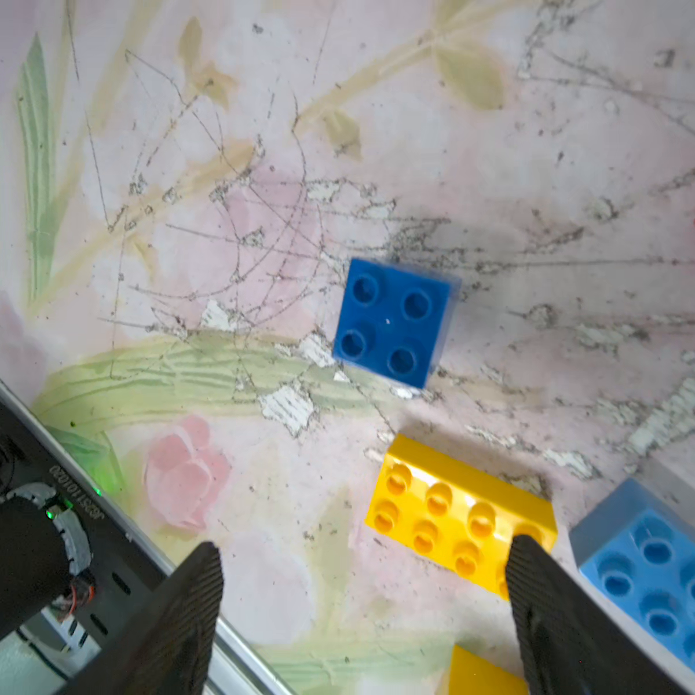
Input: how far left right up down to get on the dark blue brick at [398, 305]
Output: Translate 1.0 cm to the right and 4.4 cm up.
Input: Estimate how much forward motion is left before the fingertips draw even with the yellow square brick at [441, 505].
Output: That'd be 4.0 cm.
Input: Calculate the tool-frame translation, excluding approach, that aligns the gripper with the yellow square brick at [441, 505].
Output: To line the gripper up with the yellow square brick at [441, 505] in its own frame, it should move 2.9 cm to the right and 2.7 cm down.
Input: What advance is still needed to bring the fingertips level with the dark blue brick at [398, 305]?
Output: Something like 4.6 cm.
